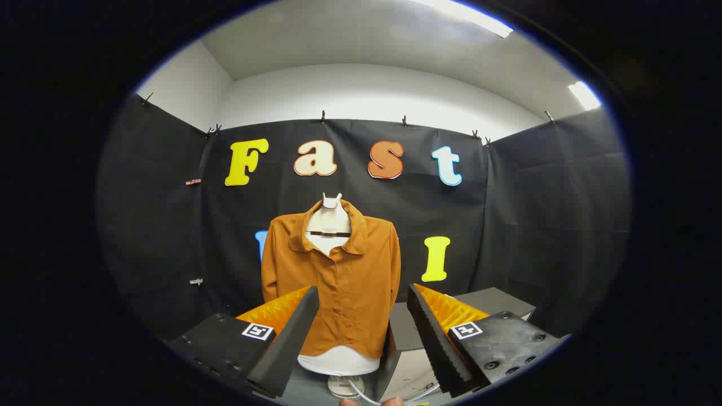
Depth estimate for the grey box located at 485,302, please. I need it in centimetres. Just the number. 53.5
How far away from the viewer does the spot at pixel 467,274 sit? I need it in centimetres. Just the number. 102.0
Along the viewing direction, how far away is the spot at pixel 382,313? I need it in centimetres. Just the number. 49.6
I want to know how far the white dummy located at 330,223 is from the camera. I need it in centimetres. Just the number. 55.1
